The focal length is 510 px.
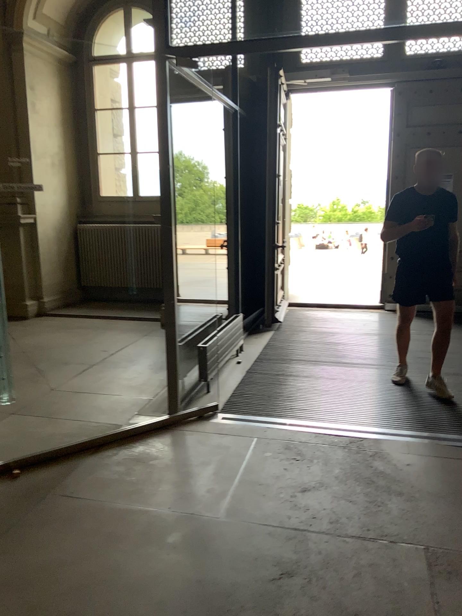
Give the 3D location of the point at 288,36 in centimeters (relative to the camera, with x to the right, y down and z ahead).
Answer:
(33, -156, 294)

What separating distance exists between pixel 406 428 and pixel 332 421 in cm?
47

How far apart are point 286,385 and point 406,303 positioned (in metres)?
1.13

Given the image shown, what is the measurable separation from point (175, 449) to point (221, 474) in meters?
0.40

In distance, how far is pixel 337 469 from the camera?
2.77 m

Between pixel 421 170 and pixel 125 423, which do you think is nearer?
pixel 125 423

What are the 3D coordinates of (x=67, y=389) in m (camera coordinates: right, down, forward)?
(-1.28, 0.65, 3.98)

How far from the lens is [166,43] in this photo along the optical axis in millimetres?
3107

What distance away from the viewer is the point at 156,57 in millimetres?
3160

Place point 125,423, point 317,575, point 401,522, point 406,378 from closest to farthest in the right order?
1. point 317,575
2. point 401,522
3. point 125,423
4. point 406,378

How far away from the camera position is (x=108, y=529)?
2.27 m

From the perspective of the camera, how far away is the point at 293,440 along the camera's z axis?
10.2 ft

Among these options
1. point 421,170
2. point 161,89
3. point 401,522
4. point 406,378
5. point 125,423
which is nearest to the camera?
point 401,522

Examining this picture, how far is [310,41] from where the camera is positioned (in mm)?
2918

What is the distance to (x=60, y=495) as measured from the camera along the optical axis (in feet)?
8.33

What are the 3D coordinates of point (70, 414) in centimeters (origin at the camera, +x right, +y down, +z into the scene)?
(-112, 75, 353)

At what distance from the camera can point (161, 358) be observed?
470 cm

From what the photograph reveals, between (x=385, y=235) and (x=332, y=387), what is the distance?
123 centimetres

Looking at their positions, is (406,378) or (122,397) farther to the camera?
(406,378)

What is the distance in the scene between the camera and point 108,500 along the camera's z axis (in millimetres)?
2496

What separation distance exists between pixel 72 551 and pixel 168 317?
1589 millimetres

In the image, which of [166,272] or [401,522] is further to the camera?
[166,272]

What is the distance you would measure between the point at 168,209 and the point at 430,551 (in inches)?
91.6
